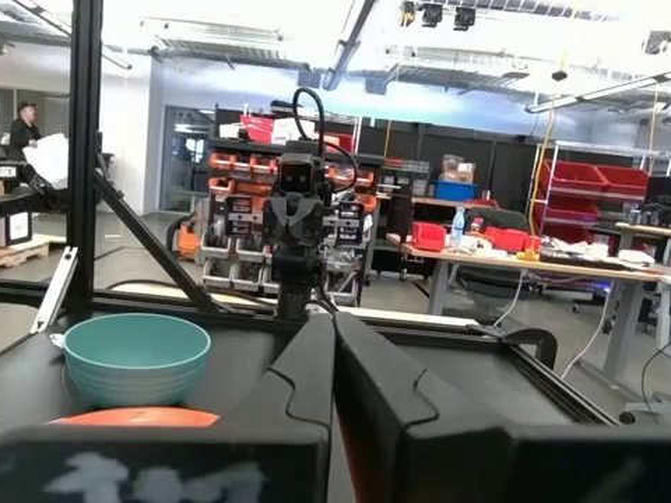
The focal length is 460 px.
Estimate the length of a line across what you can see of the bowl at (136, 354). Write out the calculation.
Actual span ≈ 12.7 cm
Edge pixels: (66, 361), (204, 361)
Apparent span = 204 − 66 = 138 px
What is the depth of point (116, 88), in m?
4.50
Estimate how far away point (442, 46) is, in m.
4.07
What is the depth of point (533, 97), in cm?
433.2
